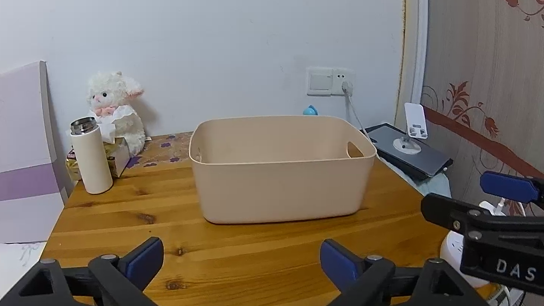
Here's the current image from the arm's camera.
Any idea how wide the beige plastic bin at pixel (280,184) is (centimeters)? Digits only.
27.4

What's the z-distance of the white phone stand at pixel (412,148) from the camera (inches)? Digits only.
31.0

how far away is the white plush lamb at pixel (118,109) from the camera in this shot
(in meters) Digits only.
0.645

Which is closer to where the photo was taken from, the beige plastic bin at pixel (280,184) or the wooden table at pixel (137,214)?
beige plastic bin

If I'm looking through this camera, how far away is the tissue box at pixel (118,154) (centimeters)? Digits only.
60.7

